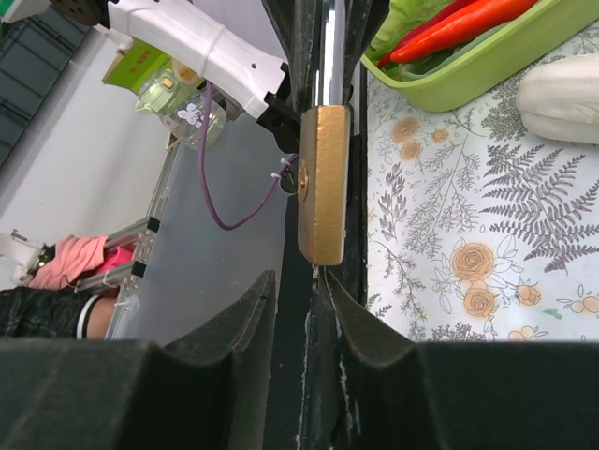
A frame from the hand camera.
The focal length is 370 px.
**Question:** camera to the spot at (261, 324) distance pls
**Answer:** 9.6 centimetres

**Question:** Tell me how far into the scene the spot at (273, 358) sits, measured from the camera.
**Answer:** 45.0 centimetres

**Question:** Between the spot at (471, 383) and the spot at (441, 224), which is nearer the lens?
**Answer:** the spot at (471, 383)

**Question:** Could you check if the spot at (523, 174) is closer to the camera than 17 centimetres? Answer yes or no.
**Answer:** no

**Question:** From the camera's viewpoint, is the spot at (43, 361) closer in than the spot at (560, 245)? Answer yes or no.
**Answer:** yes

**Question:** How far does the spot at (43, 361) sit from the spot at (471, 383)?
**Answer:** 3.9 centimetres

